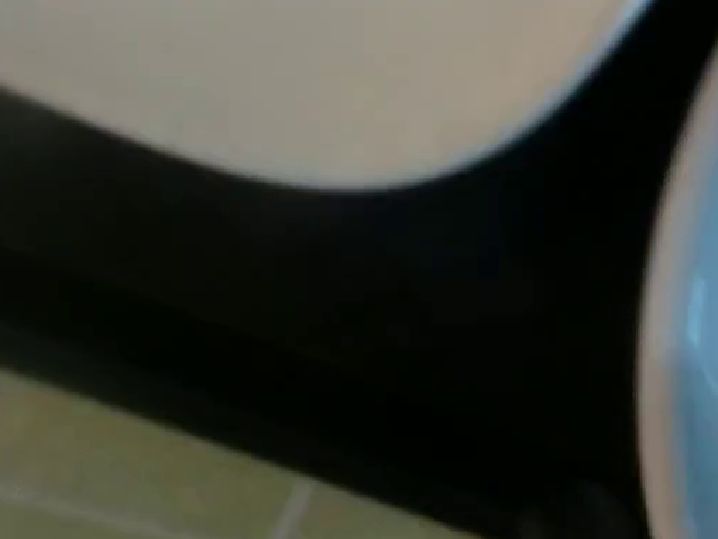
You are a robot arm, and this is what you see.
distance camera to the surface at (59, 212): 165 millimetres
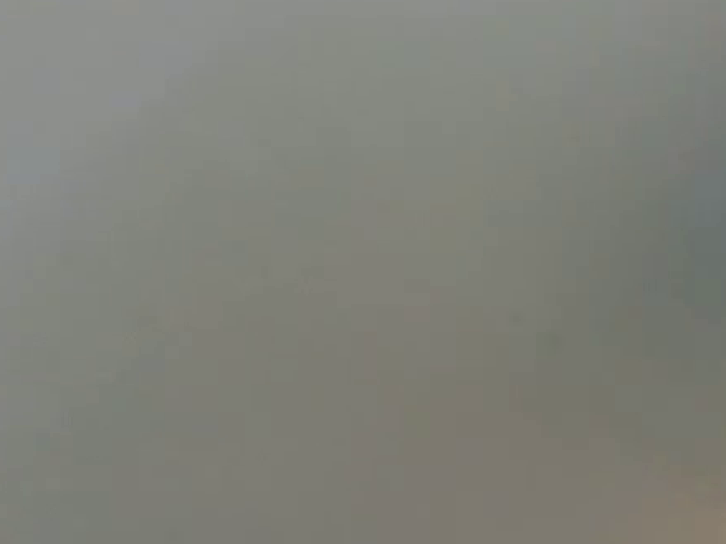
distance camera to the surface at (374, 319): 100 millimetres
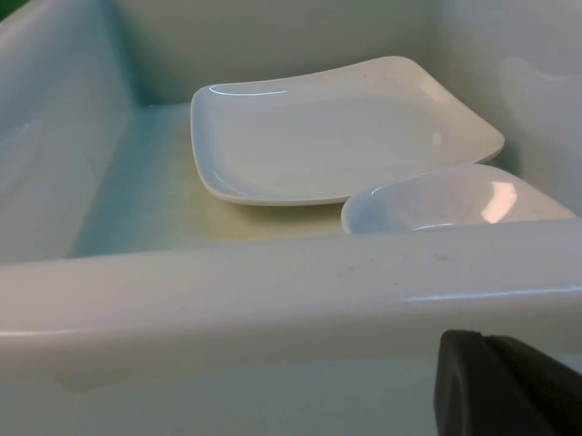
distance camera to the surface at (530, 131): 381 millimetres
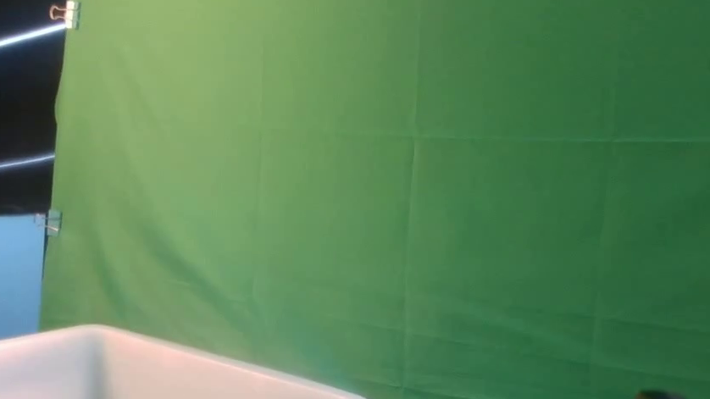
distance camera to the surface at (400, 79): 747 millimetres
